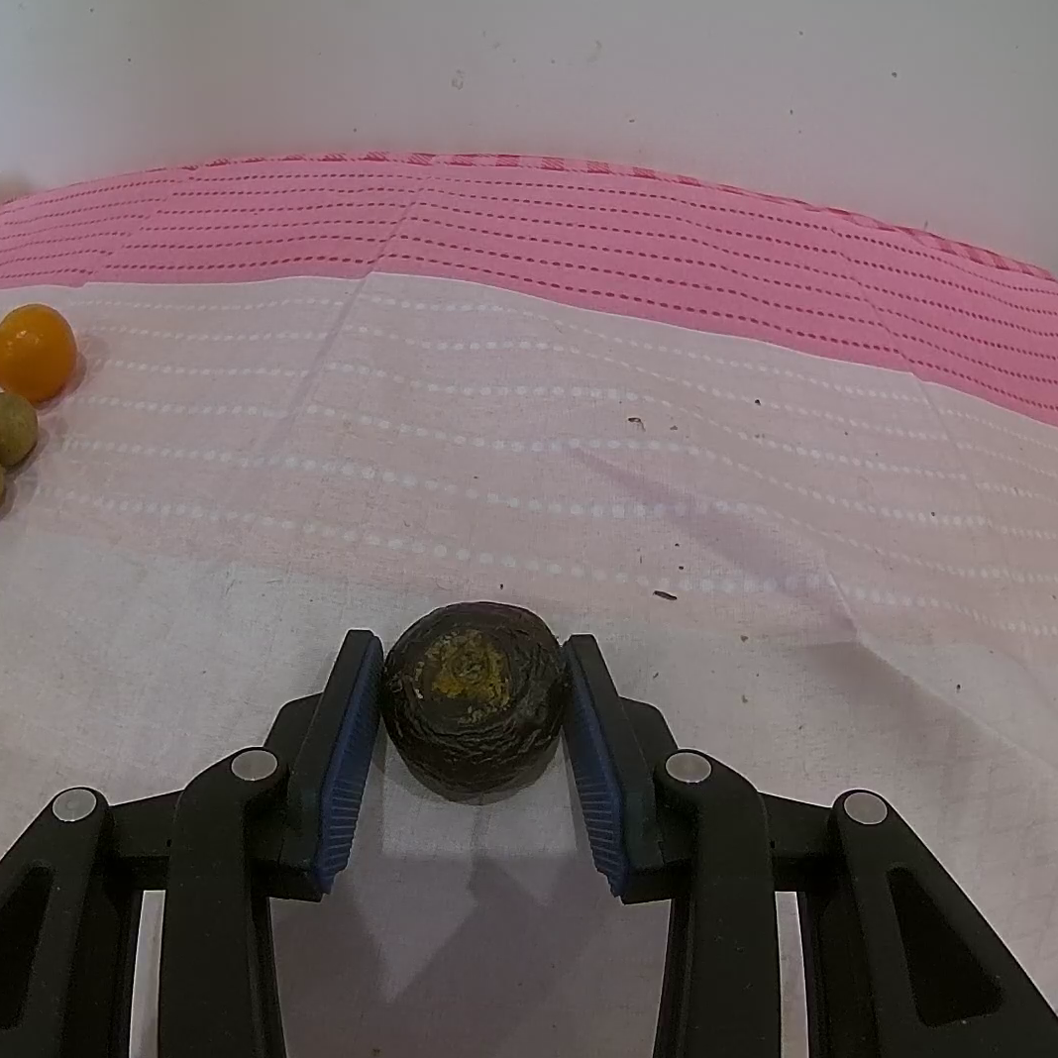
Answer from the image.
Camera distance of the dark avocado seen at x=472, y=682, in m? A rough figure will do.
0.10 m
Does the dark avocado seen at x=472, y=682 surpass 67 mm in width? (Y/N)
N
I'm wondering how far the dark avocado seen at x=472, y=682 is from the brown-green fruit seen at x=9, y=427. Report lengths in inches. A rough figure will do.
6 in
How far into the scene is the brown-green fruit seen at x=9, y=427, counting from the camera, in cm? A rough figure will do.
15 cm
